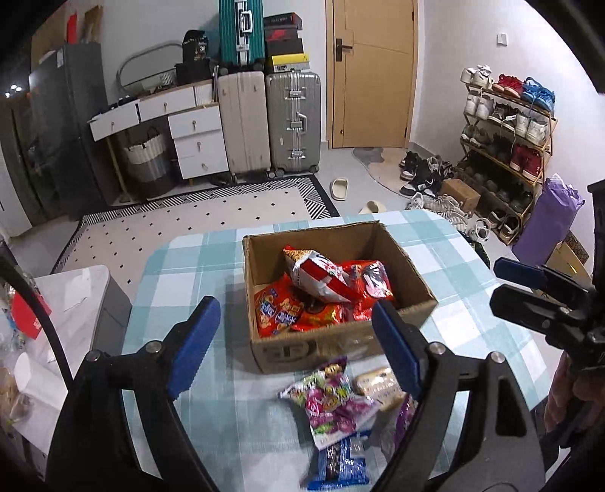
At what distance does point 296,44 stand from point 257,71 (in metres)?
0.393

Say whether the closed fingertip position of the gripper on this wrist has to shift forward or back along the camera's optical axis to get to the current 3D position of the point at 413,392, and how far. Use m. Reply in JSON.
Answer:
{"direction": "back", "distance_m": 0.073}

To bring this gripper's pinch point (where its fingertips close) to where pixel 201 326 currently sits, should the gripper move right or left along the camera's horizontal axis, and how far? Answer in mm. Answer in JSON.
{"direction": "left", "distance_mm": 40}

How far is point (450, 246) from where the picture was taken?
0.430 meters

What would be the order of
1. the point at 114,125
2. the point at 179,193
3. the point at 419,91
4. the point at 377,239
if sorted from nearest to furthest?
the point at 377,239 < the point at 114,125 < the point at 179,193 < the point at 419,91

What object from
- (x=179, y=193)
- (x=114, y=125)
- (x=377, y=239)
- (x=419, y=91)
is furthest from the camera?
(x=419, y=91)

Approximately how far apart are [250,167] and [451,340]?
1.582 m

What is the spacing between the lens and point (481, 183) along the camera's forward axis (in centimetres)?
121.7

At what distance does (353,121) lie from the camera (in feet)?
6.769

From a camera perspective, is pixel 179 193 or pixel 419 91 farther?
pixel 419 91

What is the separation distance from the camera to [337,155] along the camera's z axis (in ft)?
6.721

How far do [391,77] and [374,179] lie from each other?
1243 millimetres

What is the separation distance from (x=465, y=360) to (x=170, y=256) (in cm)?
49.0

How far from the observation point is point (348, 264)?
30.8 cm

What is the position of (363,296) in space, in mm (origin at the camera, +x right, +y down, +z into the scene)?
(78, 68, 256)

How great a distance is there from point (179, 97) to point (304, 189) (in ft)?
3.458

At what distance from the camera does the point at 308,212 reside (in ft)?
4.313

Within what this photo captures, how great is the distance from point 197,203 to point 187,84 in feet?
2.646

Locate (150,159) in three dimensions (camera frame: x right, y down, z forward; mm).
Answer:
(-1039, -555, 1351)

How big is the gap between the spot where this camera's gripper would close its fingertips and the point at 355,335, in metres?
0.119

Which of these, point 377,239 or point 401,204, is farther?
point 401,204

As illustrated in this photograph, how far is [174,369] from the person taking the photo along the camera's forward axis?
61 mm

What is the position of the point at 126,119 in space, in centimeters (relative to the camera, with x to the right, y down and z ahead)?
(-112.4, -78.5, 108.2)

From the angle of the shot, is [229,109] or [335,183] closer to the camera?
[229,109]

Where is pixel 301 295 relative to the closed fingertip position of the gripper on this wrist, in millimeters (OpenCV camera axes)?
(6, 35, 146)

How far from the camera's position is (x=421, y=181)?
1.466m

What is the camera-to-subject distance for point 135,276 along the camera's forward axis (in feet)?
3.165
